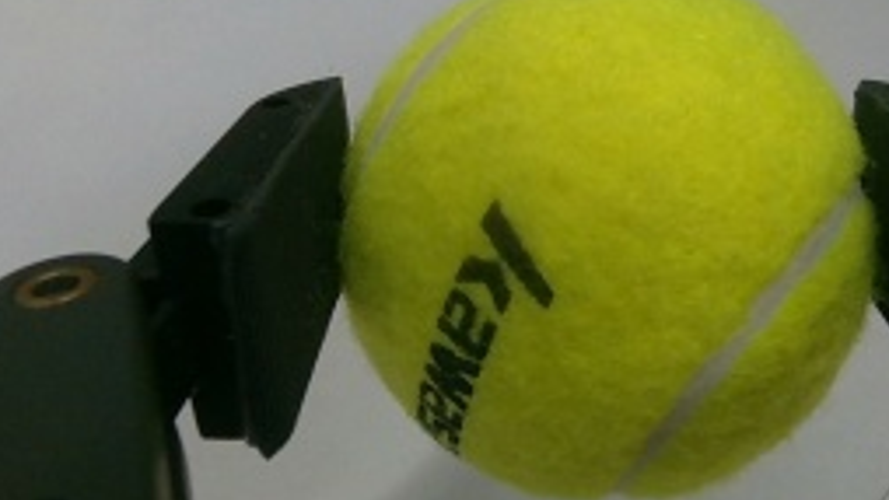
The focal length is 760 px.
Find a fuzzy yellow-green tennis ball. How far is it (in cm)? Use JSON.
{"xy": [607, 225], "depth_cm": 6.1}
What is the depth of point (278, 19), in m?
0.243
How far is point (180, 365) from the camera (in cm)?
7.1
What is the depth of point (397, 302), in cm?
7.0
